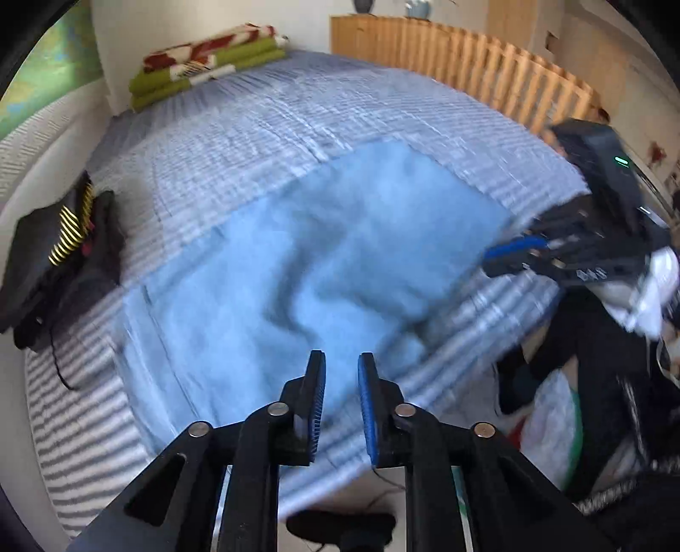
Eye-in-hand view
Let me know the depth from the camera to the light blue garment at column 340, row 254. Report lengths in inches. about 10.7 in
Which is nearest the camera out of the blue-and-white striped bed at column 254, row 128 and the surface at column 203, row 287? the surface at column 203, row 287
